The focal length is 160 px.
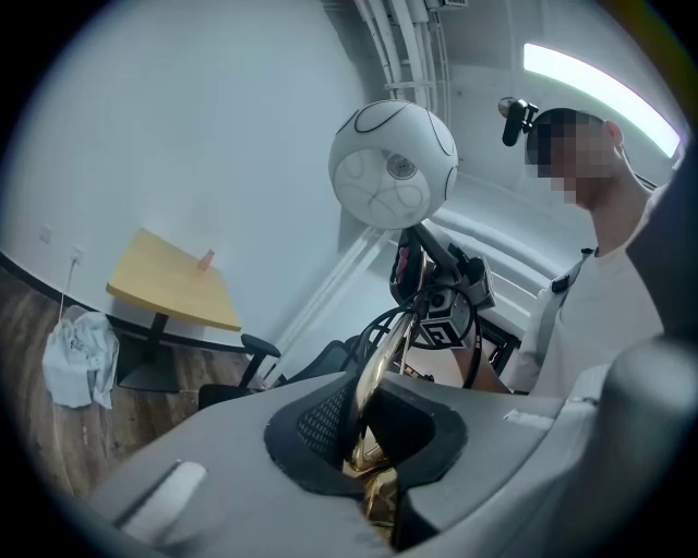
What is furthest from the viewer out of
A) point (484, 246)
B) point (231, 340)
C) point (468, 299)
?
point (231, 340)

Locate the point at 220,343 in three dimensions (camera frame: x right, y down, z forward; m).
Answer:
(-1.269, 0.633, 1.304)

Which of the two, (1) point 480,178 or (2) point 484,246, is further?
(1) point 480,178

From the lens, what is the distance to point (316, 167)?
1206mm

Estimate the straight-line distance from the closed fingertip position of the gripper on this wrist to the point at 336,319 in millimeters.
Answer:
1541

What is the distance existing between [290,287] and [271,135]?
134.8 cm

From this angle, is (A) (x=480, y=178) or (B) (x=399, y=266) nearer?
(B) (x=399, y=266)

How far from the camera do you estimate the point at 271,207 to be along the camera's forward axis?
1.117 metres

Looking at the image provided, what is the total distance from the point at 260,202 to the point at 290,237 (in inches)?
16.23

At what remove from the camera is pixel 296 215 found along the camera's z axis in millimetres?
1315

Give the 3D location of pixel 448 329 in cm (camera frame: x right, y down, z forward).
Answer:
(12.5, 6.4, 18.7)

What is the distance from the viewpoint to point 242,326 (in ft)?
4.636

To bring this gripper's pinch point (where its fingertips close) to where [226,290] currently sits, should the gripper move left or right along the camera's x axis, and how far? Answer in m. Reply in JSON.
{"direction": "left", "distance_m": 0.791}

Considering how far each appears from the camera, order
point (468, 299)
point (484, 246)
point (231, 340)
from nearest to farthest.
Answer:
1. point (468, 299)
2. point (484, 246)
3. point (231, 340)

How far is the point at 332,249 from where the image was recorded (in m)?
1.869

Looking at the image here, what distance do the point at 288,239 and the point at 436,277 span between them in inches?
54.69

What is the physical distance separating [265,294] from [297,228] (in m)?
0.695

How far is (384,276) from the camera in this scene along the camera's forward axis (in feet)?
5.377

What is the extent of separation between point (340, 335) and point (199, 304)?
120.0 cm

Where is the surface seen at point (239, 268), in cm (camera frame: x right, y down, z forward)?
(-87.6, -8.4, 115.1)

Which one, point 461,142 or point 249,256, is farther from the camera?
point 461,142

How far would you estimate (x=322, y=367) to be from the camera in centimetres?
100.9

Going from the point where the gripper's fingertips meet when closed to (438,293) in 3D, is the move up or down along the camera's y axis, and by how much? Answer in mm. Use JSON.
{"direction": "up", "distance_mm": 35}

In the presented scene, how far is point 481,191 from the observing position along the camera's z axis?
1535 mm

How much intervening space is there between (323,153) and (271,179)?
0.513 metres

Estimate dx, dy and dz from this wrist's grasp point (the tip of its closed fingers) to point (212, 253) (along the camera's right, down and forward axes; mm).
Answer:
(-868, -215, 730)

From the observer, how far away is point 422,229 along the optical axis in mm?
190
